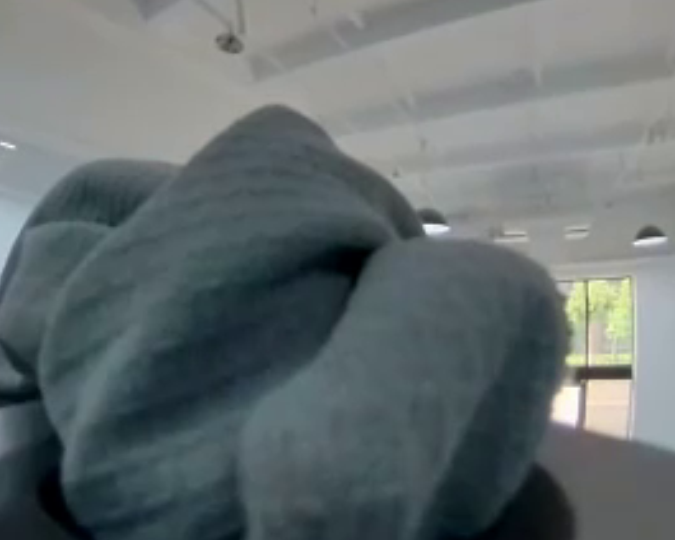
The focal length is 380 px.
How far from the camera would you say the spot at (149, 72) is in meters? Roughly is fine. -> 2.6 m
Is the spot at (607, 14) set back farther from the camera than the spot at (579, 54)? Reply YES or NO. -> NO
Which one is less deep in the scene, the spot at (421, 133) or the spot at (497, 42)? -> the spot at (497, 42)
